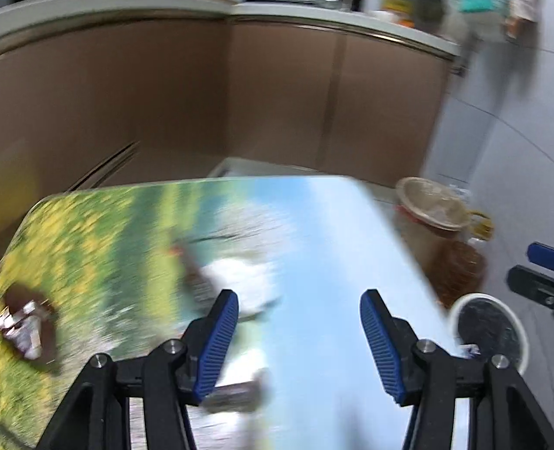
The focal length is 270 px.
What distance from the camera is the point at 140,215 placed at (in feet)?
1.077

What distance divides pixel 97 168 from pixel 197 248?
0.391 m

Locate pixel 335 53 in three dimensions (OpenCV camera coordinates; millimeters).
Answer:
(207, -650, 842)

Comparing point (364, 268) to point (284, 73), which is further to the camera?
point (284, 73)

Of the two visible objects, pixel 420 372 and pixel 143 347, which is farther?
pixel 143 347

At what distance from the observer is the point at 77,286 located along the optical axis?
23.2cm

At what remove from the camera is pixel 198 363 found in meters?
0.072

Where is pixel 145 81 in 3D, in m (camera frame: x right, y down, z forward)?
(-0.341, -0.357, 0.546)

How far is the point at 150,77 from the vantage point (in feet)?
1.836

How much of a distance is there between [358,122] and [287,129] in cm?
30.3

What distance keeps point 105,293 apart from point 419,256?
0.838 metres

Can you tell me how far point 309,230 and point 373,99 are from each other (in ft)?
2.768

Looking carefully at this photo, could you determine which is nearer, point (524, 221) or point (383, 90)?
point (524, 221)

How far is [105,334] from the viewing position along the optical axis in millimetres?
199

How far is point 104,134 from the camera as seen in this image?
1.562 ft

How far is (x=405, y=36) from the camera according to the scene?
713mm

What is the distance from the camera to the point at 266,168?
1237 mm
